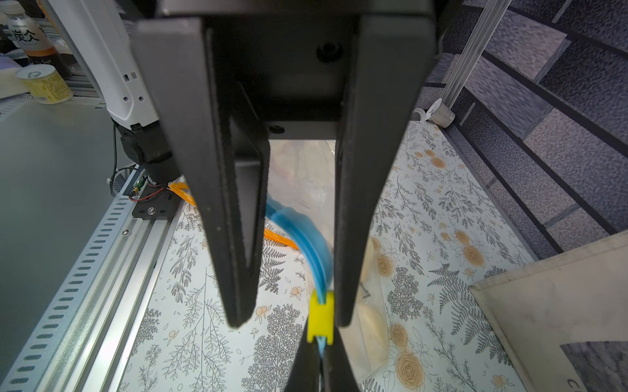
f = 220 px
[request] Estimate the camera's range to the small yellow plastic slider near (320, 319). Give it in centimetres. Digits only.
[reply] 8.4
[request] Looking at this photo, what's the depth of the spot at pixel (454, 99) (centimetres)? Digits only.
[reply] 71.2
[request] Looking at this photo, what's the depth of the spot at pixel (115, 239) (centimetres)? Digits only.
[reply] 37.8
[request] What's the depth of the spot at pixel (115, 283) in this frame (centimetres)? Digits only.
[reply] 33.6
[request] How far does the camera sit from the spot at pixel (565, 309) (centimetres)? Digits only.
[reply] 27.9
